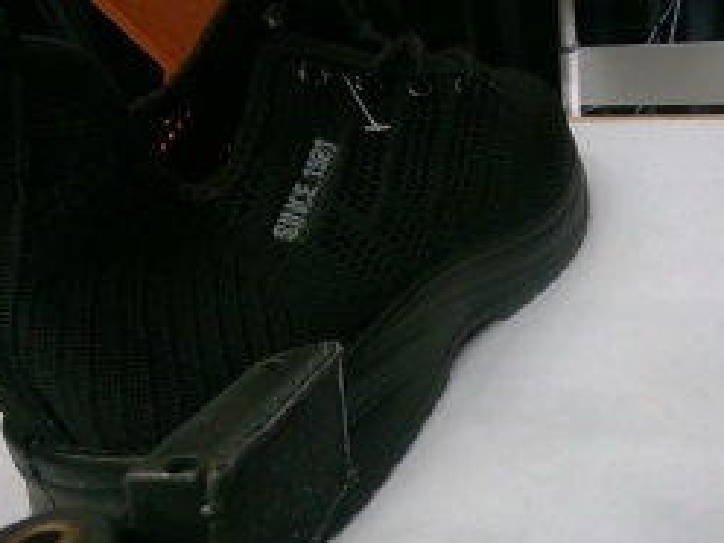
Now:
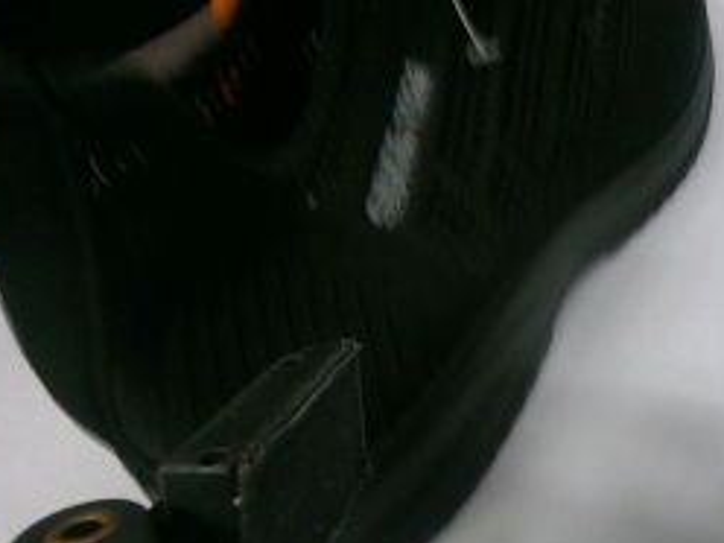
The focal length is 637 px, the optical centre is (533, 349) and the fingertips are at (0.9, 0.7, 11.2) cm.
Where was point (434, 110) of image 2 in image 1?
[337, 167]
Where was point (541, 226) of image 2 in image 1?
[429, 263]
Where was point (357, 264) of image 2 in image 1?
[261, 274]
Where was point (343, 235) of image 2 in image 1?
[251, 250]
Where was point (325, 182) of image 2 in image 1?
[240, 213]
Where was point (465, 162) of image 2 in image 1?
[362, 203]
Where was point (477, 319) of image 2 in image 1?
[369, 327]
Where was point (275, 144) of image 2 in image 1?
[199, 183]
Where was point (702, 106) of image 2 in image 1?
[575, 214]
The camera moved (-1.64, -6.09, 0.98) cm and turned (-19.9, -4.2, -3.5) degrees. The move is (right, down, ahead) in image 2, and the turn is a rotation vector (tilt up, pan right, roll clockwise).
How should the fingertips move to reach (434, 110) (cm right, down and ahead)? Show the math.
In image 1: (337, 167)
Lens distortion: small
With the camera's turn undone = (337, 167) rotated by (19.9, 4.2, 3.5) degrees = (377, -117)
Disparity in y = -117 − 110 = -227 px
Pixels from centre = -117 − 349 = -466 px
Depth = (focal length × move down − pixels from centre × move ahead) ÷ disparity = (637 × (-6.09) − (-466) × 0.98) ÷ (-227) = (-3879.33 − (-456.68)) ÷ (-227) = -3422.65 ÷ (-227) = 15.1 cm
Right of the camera = (x − centre x) × depth ÷ focal length = (434 − 533) × 15.1 ÷ 637 = -2.3 cm
Down from the camera = (y − centre y) × depth ÷ focal length = (110 − 349) × 15.1 ÷ 637 = -5.7 cm
Offset = (right, down, depth) − fingertips = (-2.3, -5.7, 15.1) − (0.9, 0.7, 11.2) = (-3.2, -6.4, 3.9) cm
Between the fingers? no
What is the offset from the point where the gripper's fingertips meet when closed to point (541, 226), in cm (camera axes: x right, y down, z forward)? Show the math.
In image 1: (429, 263)
Lens distortion: small
With the camera's turn undone = (429, 263) rotated by (19.9, 4.2, 3.5) degrees = (481, 13)
Disparity in y = 13 − 226 = -213 px
Pixels from centre = 13 − 349 = -336 px
Depth = (focal length × move down − pixels from centre × move ahead) ÷ disparity = (637 × (-6.09) − (-336) × 0.98) ÷ (-213) = (-3879.33 − (-329.28)) ÷ (-213) = -3550.05 ÷ (-213) = 16.7 cm
Right of the camera = (x − centre x) × depth ÷ focal length = (541 − 533) × 16.7 ÷ 637 = 0.2 cm
Down from the camera = (y − centre y) × depth ÷ focal length = (226 − 349) × 16.7 ÷ 637 = -3.2 cm
Offset = (right, down, depth) − fingertips = (0.2, -3.2, 16.7) − (0.9, 0.7, 11.2) = (-0.7, -3.9, 5.5) cm
Between the fingers? no
